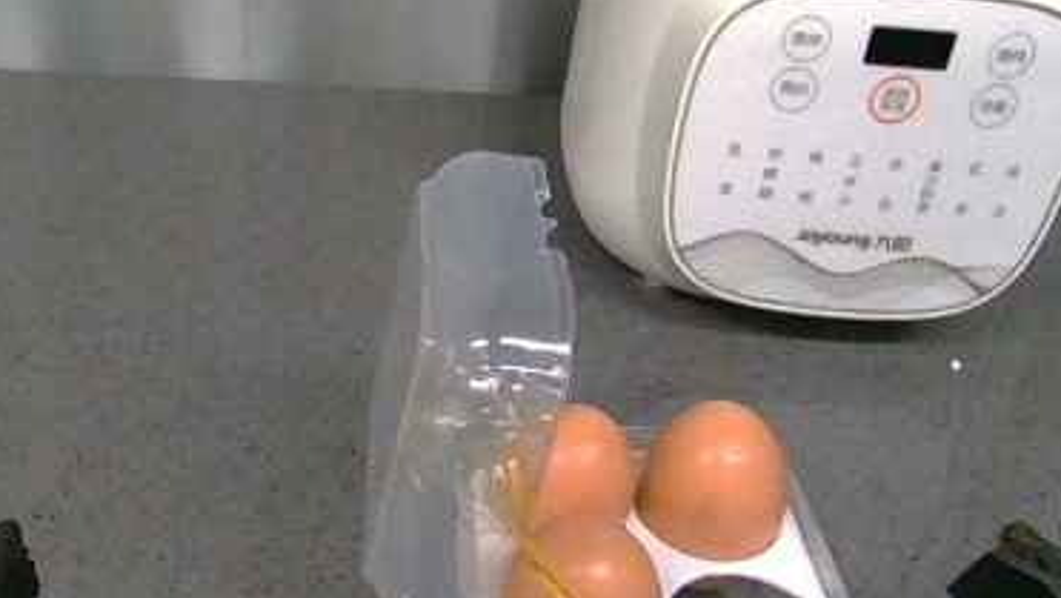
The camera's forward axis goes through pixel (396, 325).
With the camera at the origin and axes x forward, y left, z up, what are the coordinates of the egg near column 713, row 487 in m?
(0.308, -0.086, -0.044)
